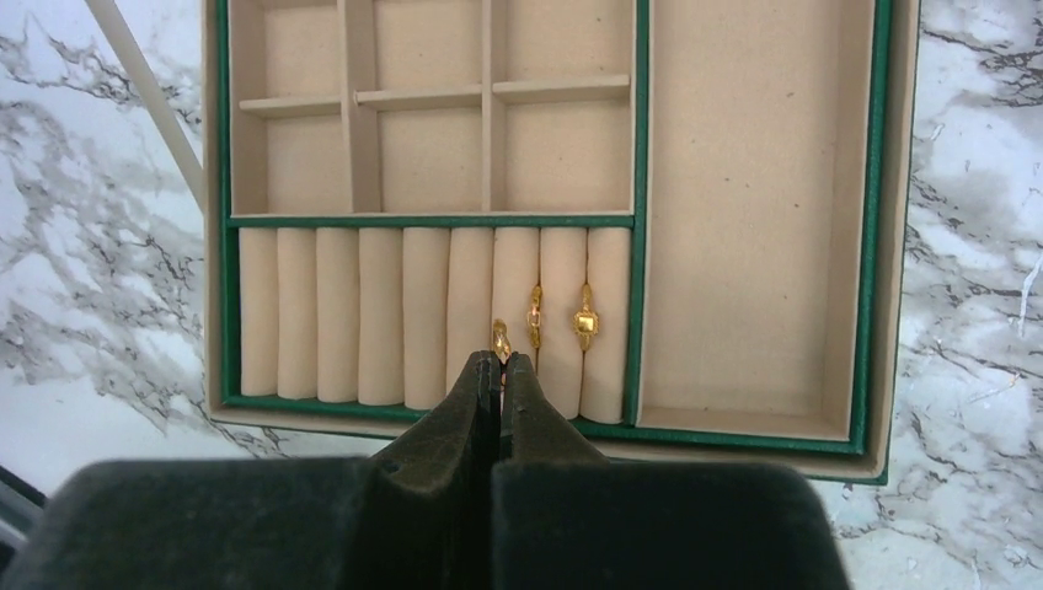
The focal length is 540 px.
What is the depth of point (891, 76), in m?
0.147
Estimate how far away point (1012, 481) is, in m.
0.197
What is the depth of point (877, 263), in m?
0.150
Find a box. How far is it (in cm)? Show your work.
Location: (472, 150)
Edges: (207, 240), (902, 240)
Size in pixels = 902 − 207 = 695 px
True size ≈ 22.2 cm
Depth = focal length × true size / size in pixels = 540 × 22.2 / 695 = 17.2 cm
